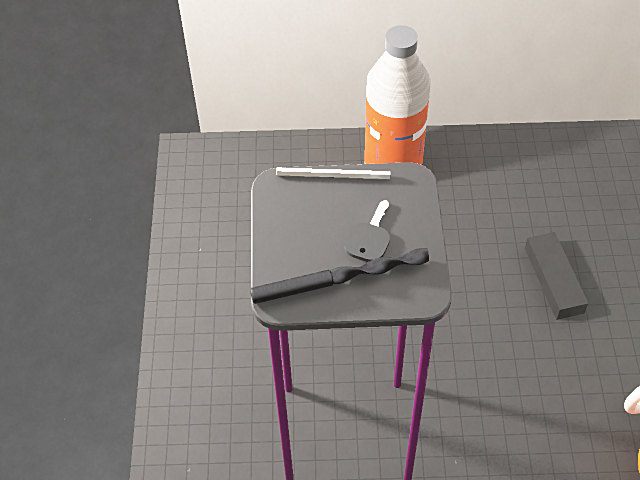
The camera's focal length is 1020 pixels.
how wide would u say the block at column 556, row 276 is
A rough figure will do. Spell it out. Three centimetres.
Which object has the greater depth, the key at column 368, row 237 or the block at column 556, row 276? The block.
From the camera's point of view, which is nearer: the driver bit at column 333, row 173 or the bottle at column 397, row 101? The driver bit.
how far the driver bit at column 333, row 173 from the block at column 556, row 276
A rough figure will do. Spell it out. Thirty-nine centimetres.
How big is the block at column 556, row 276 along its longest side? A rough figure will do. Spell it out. Nine centimetres.
